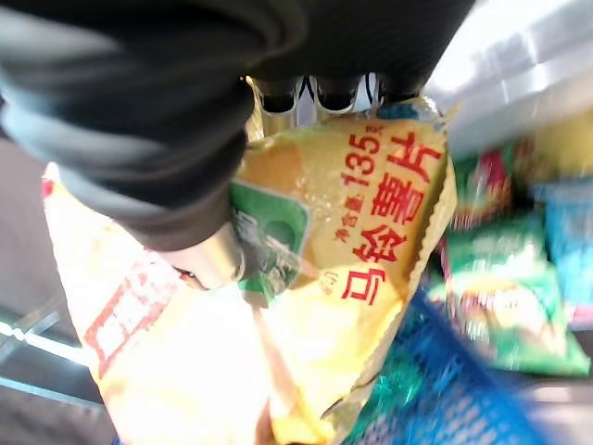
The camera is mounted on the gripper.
Query: Distance of pixel (240, 289) from the lens?
Result: Pixel (240, 289) has a depth from the camera of 9.9 cm.
Query: What distance is pixel (203, 245) from the camera at?
Result: In this image, the depth of pixel (203, 245) is roughly 7.8 cm.
Query: Pixel (240, 289) to pixel (203, 245), how far?
Result: The distance separating pixel (240, 289) and pixel (203, 245) is roughly 2.8 cm.
Query: Please estimate how far pixel (335, 373) lies from pixel (260, 91).
Result: The 3D distance between pixel (335, 373) and pixel (260, 91) comes to 9.7 cm.
Query: What's the range from the camera to pixel (419, 197)?
Result: In camera coordinates, pixel (419, 197) has a depth of 8.7 cm.
Query: I'm wondering how far pixel (254, 350) is from pixel (236, 274).
Result: Measured in 3D, the distance from pixel (236, 274) to pixel (254, 350) is 3.1 cm.
